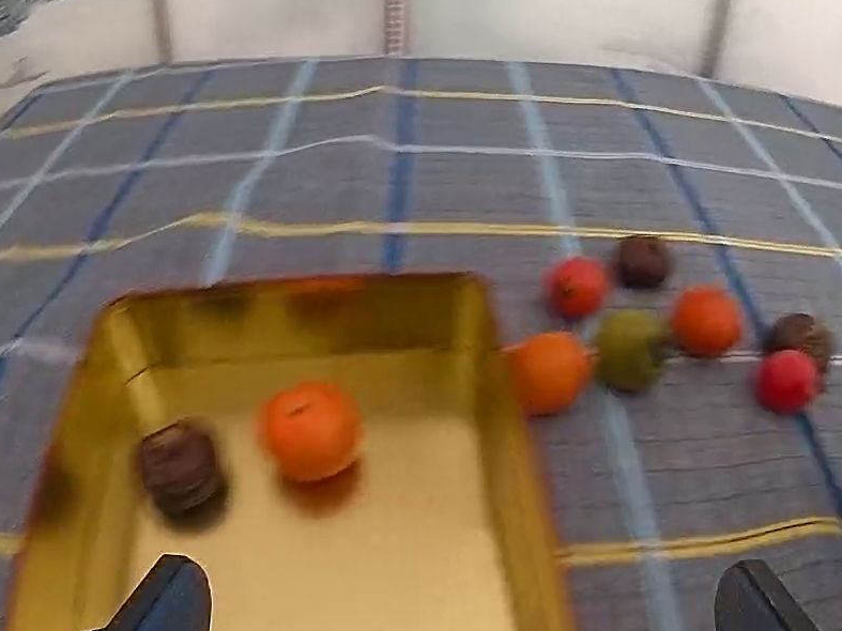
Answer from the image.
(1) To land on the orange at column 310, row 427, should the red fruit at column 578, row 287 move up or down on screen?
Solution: down
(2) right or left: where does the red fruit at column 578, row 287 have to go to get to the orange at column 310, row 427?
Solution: left
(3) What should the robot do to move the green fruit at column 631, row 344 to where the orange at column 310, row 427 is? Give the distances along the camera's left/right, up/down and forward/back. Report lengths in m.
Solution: 0.136 to the left; 0.034 down; 0.043 back
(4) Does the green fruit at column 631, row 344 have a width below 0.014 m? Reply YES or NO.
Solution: NO.
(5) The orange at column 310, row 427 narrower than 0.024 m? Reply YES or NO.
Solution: NO.
